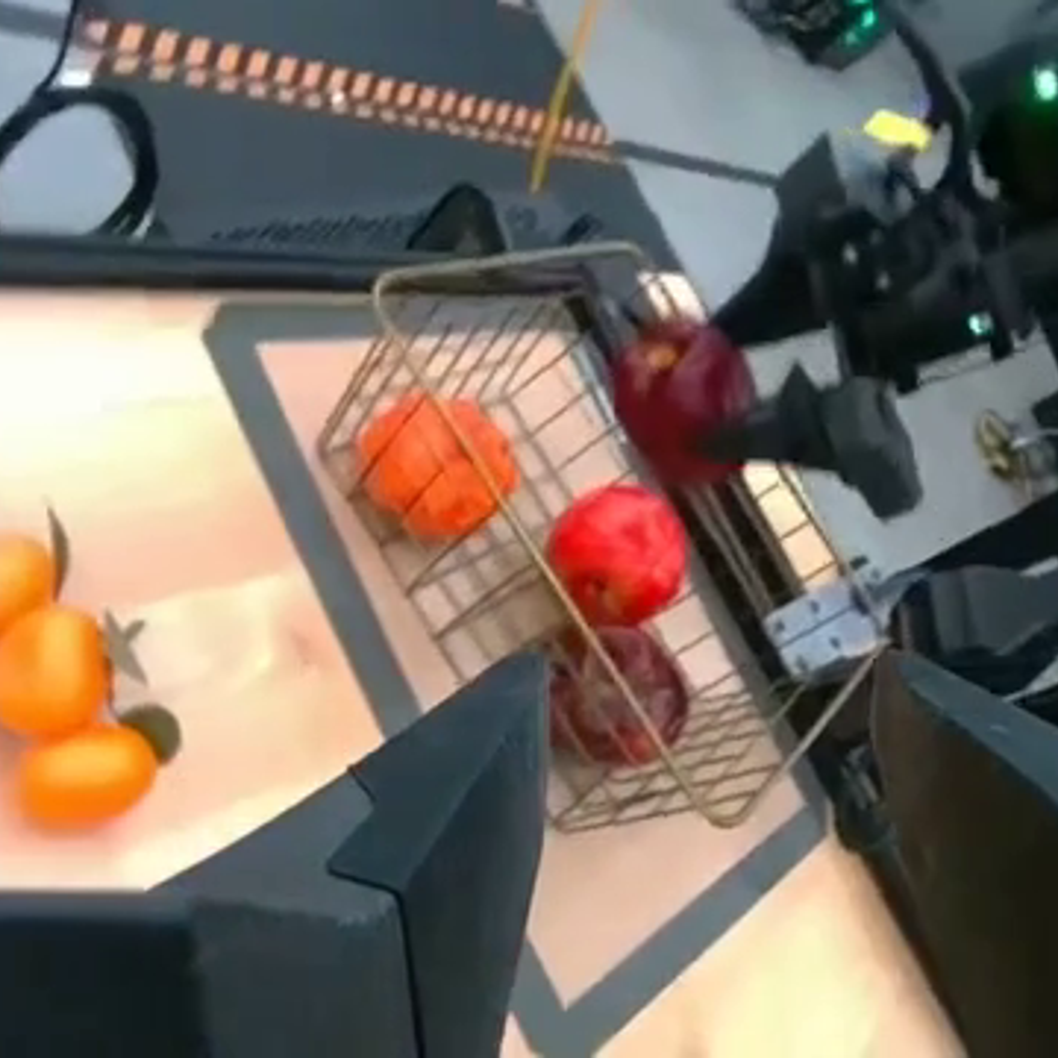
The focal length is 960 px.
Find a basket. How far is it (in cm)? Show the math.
Pixel: (506, 324)
Edges: (434, 265), (762, 791)
Apparent size = √((762 − 434)² + (791 − 265)²) = 620 px
True size ≈ 39.9 cm
Depth = focal length × true size ÷ apparent size = 960 × 39.9 ÷ 620 = 61.8 cm
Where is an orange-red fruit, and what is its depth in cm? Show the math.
Pixel: (42, 665)
Edges: (24, 614), (64, 734)
Apparent size = √((64 − 24)² + (734 − 614)²) = 126 px
True size ≈ 4.4 cm
Depth = focal length × true size ÷ apparent size = 960 × 4.4 ÷ 126 = 33.5 cm
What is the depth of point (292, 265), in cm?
52.9
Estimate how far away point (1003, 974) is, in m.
0.076
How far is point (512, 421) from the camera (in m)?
0.608
